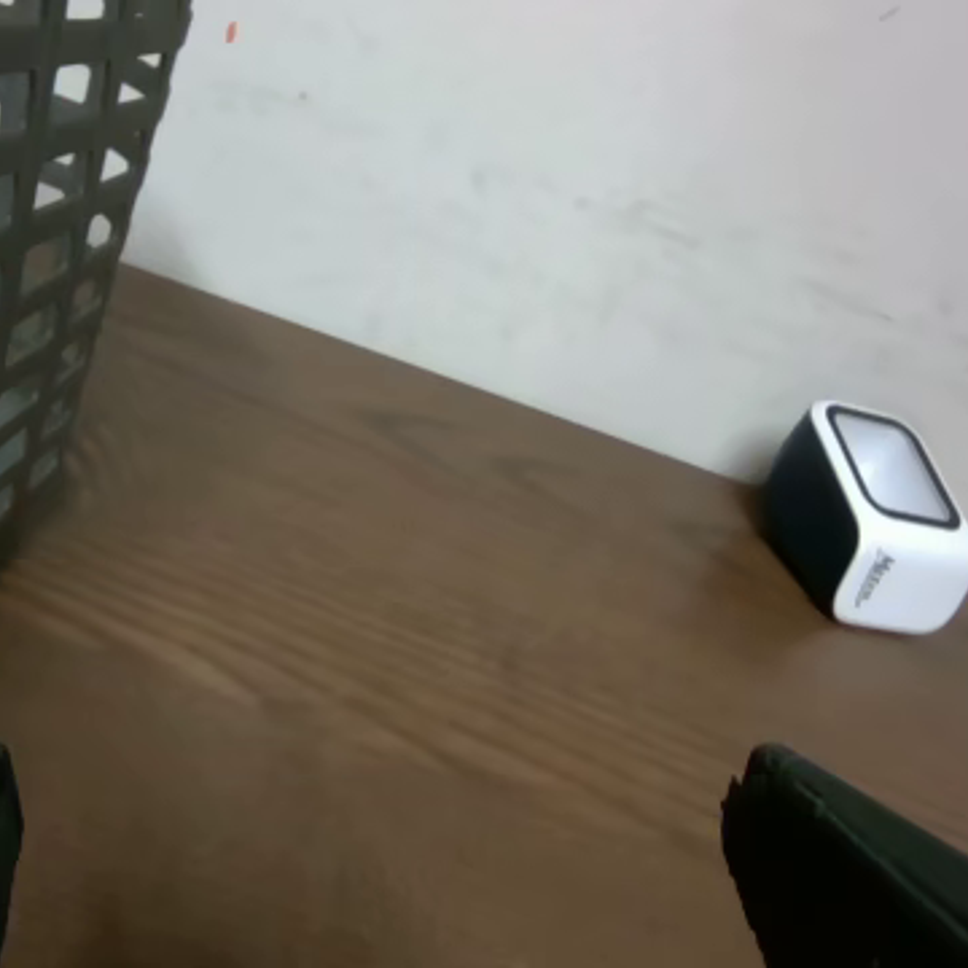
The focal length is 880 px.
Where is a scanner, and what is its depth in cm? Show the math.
Pixel: (875, 520)
Edge pixels: (795, 426), (943, 624)
Size in the image = √((943 - 795)² + (624 - 426)²) = 247 px
Real size ≈ 13.9 cm
Depth = focal length × real size / size in the image = 880 × 13.9 / 247 = 49.5 cm
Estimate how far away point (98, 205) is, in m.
0.259
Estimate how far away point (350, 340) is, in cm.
61.5
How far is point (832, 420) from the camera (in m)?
0.516
